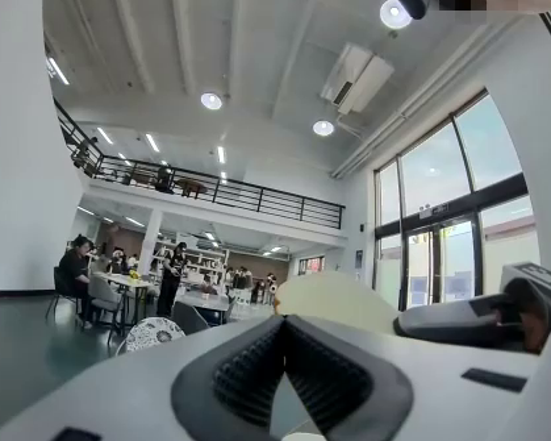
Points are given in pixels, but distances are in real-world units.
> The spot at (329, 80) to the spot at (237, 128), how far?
2942 millimeters
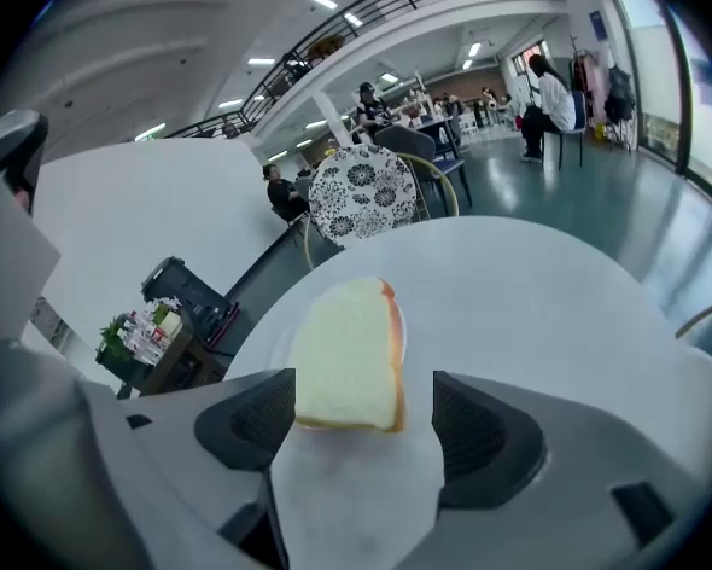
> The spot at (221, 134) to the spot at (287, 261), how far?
4280 millimeters
